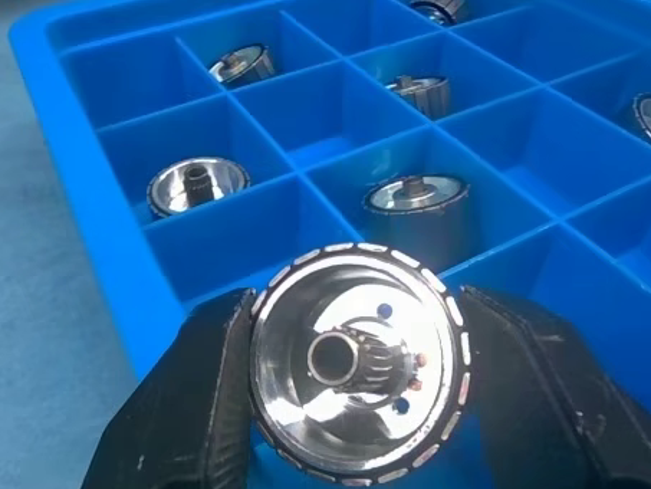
Question: Which object has the greater depth, point column 351, row 94 or point column 598, row 213? Tell me briefly.
Answer: Point column 351, row 94 lies farther out.

Question: Ranking point column 36, row 78 and point column 255, row 355 by distance from the camera, which comes out farther? Tell me briefly.
Answer: Point column 36, row 78, by depth.

Question: what is distance of point column 262, row 296 to the camera
Tell me briefly.
Answer: Roughly 100 mm.

Question: Guess how far point column 561, row 92 is from the lens. Tell me briefly.
Answer: Its depth is about 229 mm.

Question: what is distance of point column 111, row 276 to the camera
Tell me briefly.
Answer: It's 129 mm away.

Question: So how far is point column 351, row 94 from point column 111, row 276? Tell me briefly.
Answer: Roughly 144 mm.

